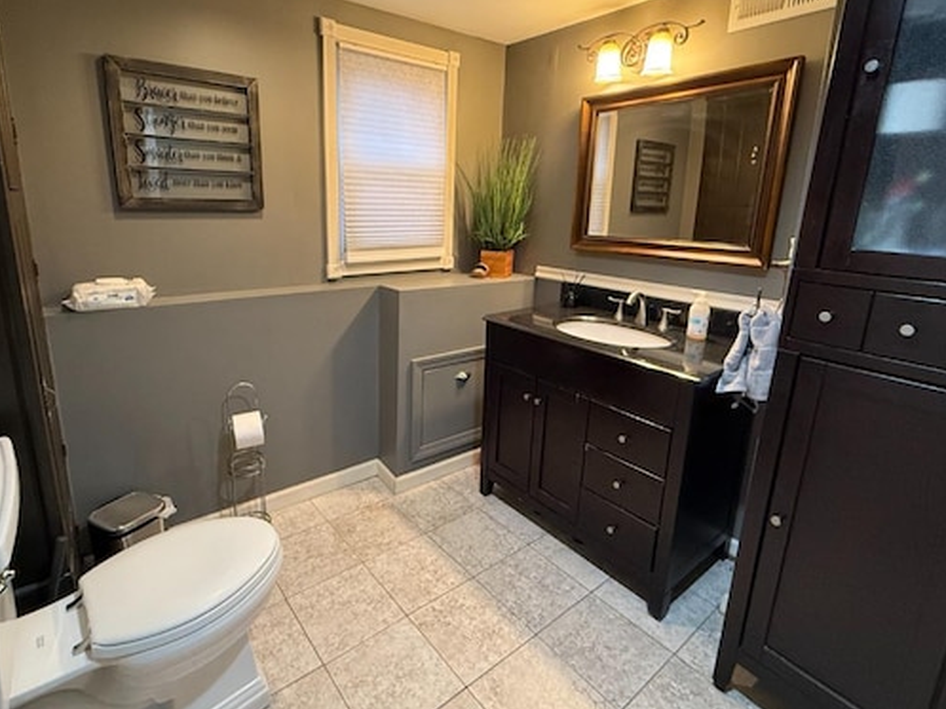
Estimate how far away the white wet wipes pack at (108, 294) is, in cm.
176.2
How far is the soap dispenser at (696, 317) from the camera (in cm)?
191.3
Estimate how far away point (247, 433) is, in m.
1.977
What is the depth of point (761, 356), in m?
1.400
